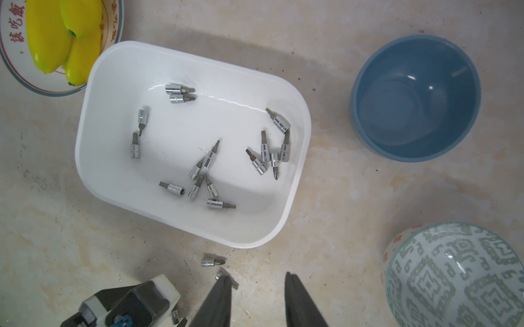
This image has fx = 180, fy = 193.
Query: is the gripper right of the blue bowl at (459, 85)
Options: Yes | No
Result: No
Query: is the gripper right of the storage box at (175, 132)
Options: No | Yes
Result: Yes
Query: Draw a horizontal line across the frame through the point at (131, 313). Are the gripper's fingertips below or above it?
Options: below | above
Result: above
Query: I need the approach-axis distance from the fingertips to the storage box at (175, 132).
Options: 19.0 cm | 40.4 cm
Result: 19.0 cm
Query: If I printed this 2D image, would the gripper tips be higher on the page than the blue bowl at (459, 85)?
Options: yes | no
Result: no
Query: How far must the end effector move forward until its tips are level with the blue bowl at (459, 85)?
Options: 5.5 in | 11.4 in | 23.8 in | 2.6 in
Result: 5.5 in
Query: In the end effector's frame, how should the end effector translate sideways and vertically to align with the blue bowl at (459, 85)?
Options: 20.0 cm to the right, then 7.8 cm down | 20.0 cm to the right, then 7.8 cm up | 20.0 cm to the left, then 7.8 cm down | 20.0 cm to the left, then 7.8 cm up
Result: 20.0 cm to the right, then 7.8 cm up
